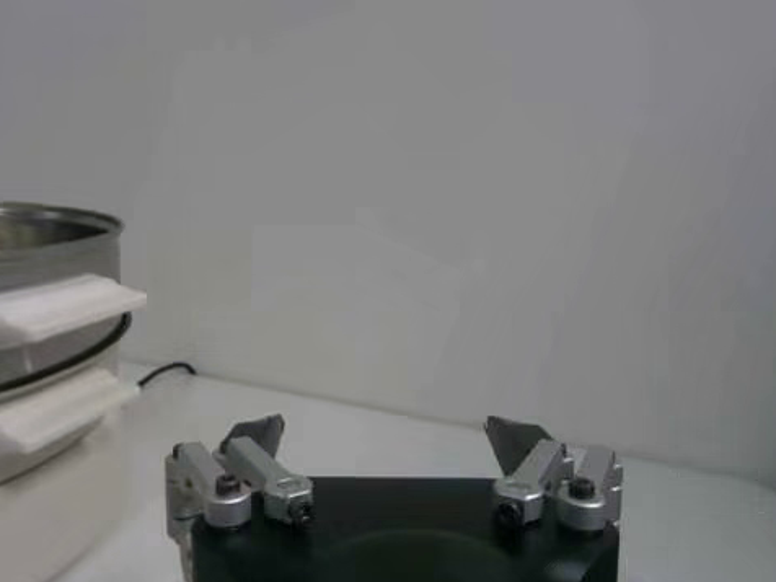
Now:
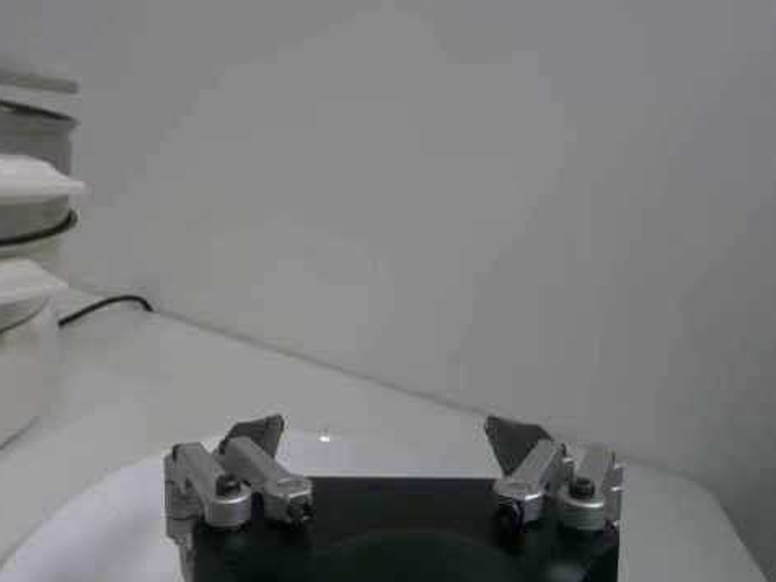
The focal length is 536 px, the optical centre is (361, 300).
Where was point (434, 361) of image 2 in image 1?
[480, 391]
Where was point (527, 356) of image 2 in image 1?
[571, 377]
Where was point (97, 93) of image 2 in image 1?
[120, 173]
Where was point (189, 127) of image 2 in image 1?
[213, 195]
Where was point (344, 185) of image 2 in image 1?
[371, 233]
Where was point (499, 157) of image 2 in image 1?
[520, 189]
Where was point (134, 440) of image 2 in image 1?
hidden
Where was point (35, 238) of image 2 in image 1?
[103, 347]
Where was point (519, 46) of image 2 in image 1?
[526, 81]
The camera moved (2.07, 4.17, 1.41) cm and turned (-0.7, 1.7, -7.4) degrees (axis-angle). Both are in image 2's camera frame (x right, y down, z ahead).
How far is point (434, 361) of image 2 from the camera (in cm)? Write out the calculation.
Match in image 1: (480, 391)
Lens distortion: small
With the camera's turn undone = (480, 391) rotated by (0.7, -1.7, 7.4) degrees = (451, 397)
Parallax in y = 397 - 361 = 36 px
Pixels from centre = 397 - 300 = 97 px
Depth = (focal length * move down - pixels from centre * move ahead) / parallax = (536 * 4.17 - 97 * 1.41) / 36 = (2235.12 - 136.77) / 36 = 2098.35 / 36 = 58.3 cm
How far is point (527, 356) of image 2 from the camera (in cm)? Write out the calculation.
Match in image 1: (571, 377)
Lens distortion: small
With the camera's turn undone = (571, 377) rotated by (0.7, -1.7, 7.4) degrees = (541, 395)
Parallax in y = 395 - 356 = 39 px
Pixels from centre = 395 - 300 = 95 px
Depth = (focal length * move down - pixels from centre * move ahead) / parallax = (536 * 4.17 - 95 * 1.41) / 39 = (2235.12 - 133.95) / 39 = 2101.17 / 39 = 53.9 cm
